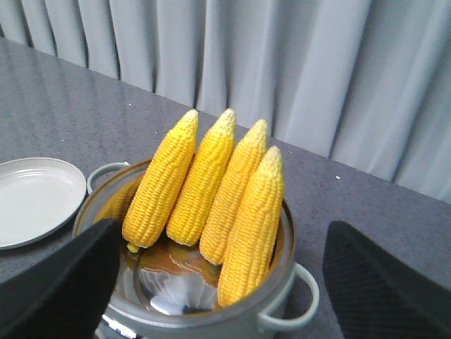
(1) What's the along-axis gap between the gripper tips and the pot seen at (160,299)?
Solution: 0.208m
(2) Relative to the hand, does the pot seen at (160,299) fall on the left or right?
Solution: left
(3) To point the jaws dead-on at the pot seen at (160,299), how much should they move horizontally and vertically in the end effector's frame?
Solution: 0.070m to the left / 0.218m down
